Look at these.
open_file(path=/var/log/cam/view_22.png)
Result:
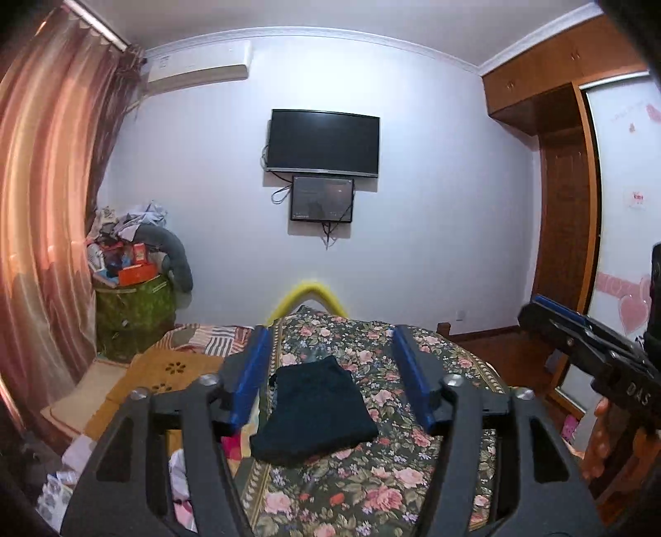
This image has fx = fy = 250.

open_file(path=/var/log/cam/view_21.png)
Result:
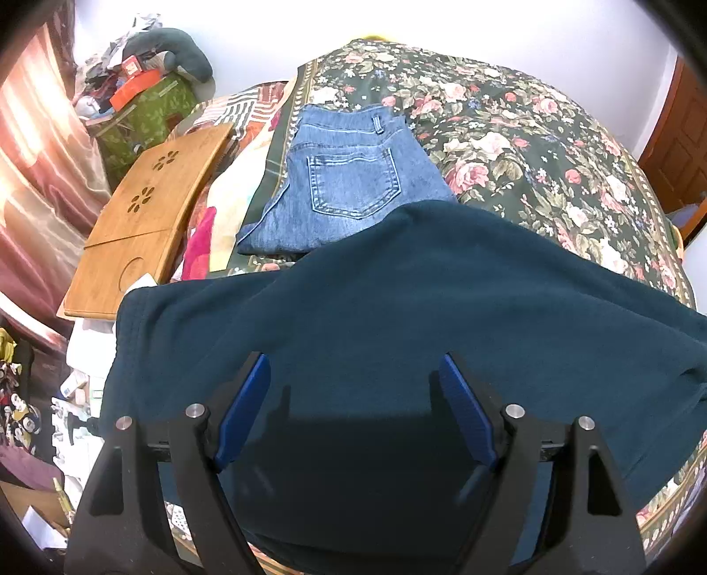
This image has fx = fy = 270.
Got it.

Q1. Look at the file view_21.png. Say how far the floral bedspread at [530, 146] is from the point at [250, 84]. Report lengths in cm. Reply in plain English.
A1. It's about 147 centimeters.

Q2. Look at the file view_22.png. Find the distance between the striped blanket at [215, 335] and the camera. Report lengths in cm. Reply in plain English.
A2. Somewhere near 104 centimeters.

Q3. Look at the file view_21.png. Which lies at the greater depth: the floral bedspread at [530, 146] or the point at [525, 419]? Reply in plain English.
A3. I'd go with the floral bedspread at [530, 146].

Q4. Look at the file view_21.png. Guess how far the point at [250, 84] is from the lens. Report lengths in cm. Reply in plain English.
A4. About 111 centimeters.

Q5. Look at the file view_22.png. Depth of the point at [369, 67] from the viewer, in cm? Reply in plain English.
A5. 147 centimeters or so.

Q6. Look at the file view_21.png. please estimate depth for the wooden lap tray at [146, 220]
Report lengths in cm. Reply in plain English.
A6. Roughly 39 centimeters from the viewpoint.

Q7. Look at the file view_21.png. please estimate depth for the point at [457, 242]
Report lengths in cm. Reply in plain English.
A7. 19 centimeters or so.

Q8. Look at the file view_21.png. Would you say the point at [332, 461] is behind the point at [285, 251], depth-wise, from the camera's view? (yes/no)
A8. No

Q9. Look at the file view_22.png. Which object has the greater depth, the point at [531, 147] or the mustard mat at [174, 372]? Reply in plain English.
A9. the point at [531, 147]

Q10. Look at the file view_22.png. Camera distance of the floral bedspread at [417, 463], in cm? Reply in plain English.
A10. I'd say 36 centimeters.

